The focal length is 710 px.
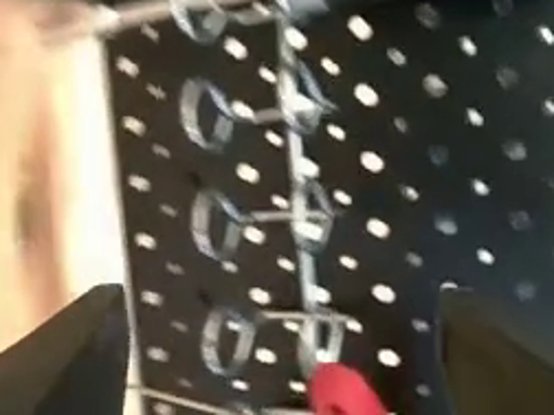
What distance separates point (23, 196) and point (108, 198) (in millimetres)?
65

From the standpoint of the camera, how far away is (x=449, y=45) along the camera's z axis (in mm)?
259

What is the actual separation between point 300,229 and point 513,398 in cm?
20.5

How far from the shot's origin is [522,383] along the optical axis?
0.273ft

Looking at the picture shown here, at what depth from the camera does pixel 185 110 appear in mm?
297

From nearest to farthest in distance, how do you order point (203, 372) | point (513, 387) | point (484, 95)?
point (513, 387), point (484, 95), point (203, 372)

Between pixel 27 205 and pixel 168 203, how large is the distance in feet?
0.20

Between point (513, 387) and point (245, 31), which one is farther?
point (245, 31)

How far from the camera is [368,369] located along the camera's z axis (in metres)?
0.29

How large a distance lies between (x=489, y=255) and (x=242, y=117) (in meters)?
0.11

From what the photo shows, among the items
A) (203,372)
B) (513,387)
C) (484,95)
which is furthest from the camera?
(203,372)

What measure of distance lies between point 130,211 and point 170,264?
3.1 cm

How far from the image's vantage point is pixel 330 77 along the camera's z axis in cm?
27.4

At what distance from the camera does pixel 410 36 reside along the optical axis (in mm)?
262

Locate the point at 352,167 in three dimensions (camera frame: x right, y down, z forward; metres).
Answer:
(0.029, -0.015, 0.278)

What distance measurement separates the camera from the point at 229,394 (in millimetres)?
306

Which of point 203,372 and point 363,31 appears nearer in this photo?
point 363,31

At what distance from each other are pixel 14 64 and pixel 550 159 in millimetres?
212

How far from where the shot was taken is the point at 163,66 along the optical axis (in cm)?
29.6

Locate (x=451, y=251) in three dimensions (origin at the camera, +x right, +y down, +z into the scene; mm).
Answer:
(64, 16, 270)

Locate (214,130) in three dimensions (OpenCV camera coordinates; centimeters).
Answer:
(-2.6, -3.2, 29.4)

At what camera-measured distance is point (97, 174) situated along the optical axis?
0.34 metres
